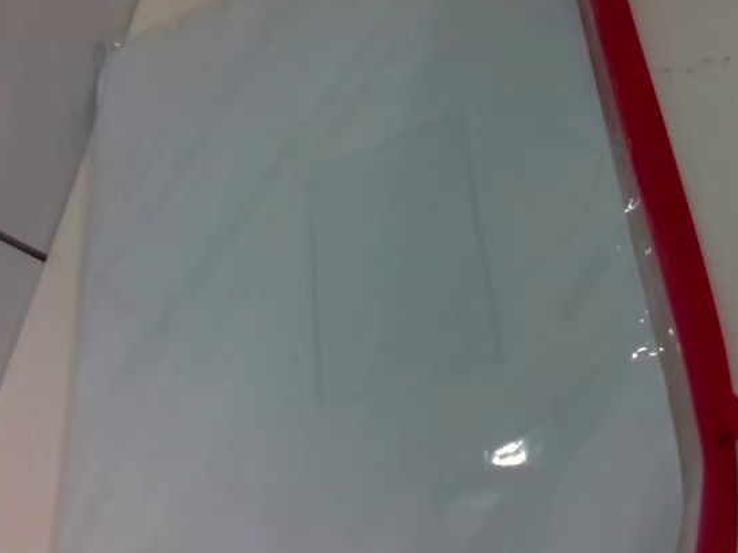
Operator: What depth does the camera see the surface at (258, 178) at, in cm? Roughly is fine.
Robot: about 32 centimetres
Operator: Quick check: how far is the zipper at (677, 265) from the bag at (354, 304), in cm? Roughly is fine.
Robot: about 10 centimetres
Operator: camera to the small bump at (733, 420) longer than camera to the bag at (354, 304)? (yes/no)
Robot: no
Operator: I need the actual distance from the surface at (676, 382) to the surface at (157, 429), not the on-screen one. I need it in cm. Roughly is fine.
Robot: about 18 centimetres
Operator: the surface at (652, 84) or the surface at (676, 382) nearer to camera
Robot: the surface at (676, 382)
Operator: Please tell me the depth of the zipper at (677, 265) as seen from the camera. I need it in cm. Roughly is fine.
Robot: about 23 centimetres
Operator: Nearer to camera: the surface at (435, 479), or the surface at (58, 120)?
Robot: the surface at (435, 479)
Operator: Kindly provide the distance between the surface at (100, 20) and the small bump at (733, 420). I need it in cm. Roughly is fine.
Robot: about 31 centimetres
